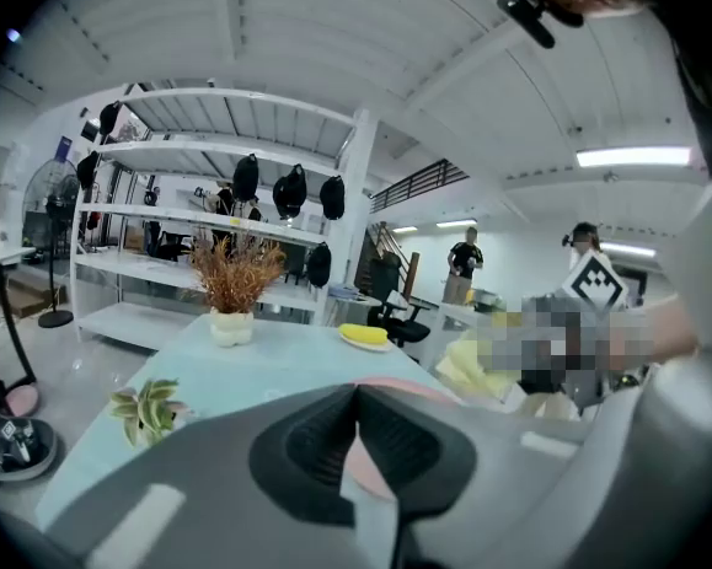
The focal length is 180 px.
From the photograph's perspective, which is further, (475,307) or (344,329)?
(475,307)

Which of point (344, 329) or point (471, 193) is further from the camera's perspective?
point (471, 193)

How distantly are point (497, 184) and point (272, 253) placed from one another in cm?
346.3

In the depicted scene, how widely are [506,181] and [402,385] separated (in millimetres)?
3587

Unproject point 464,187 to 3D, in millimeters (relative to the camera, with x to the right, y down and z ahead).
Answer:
(2151, -1947, 3180)

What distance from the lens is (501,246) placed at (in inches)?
131.00

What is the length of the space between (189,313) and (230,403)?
1.801m

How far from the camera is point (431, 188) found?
3864mm

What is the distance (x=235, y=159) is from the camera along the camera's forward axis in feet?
2.988

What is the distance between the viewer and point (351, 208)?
1516 mm

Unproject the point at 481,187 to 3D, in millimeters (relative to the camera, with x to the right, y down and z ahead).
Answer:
(2354, -1842, 2902)

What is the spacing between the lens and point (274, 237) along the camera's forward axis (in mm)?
1518

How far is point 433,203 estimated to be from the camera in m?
4.242

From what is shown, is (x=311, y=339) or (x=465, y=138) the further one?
(x=465, y=138)

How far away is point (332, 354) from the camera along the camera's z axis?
0.461 metres

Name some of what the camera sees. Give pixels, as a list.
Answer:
- plate (400, 384)

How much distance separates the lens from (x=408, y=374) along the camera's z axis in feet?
1.440

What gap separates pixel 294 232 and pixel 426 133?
2.076 metres
